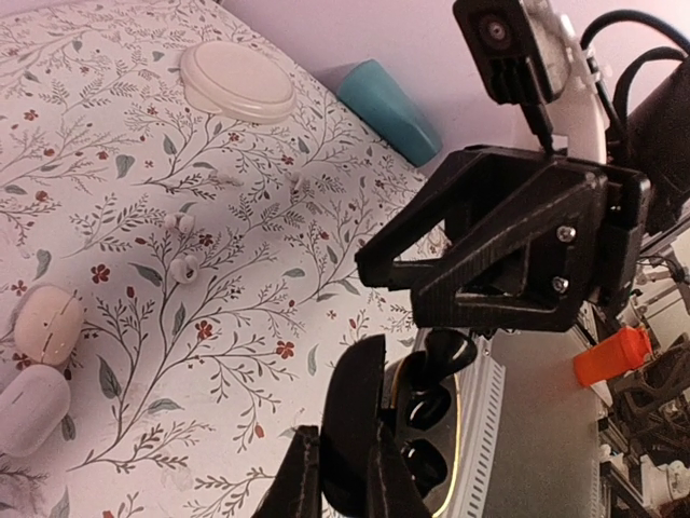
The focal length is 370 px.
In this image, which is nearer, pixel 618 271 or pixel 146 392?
pixel 618 271

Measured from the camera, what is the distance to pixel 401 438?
9.3 centimetres

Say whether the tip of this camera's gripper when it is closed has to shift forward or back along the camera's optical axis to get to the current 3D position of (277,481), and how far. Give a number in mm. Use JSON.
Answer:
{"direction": "back", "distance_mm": 27}

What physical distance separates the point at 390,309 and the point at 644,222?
32.0 centimetres

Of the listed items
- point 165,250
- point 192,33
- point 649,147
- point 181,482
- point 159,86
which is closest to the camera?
point 649,147

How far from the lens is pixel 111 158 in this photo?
302 millimetres

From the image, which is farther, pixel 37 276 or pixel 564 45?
pixel 37 276

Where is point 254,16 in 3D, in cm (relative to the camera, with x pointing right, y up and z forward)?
(-18.6, 50.7, 66.0)

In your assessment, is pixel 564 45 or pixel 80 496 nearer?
pixel 564 45

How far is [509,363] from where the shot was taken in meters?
0.507

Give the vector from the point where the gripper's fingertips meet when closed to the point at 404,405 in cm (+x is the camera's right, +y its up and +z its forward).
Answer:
(1.8, 0.9, 0.4)

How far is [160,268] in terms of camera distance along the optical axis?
281 millimetres

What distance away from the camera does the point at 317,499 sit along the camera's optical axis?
0.063m

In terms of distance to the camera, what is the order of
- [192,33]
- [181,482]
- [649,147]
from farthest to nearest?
[192,33] → [181,482] → [649,147]

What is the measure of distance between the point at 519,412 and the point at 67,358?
1.764 feet

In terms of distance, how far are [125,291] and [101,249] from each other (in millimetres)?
42

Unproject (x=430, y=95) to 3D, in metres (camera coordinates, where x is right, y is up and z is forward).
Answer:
(0.164, 0.294, 0.624)

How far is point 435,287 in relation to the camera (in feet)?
0.355

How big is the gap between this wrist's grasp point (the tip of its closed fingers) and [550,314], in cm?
9.1

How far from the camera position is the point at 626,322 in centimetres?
105.3

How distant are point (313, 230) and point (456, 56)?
0.426 meters

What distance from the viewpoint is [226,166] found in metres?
0.389

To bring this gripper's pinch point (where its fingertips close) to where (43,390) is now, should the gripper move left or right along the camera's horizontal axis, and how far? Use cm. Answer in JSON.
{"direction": "left", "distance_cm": 18.2}

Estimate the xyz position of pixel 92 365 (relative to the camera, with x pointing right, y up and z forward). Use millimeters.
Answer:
(-174, -77, 208)

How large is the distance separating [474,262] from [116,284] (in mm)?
260

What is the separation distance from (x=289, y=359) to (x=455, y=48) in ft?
1.883

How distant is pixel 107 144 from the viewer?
306 mm
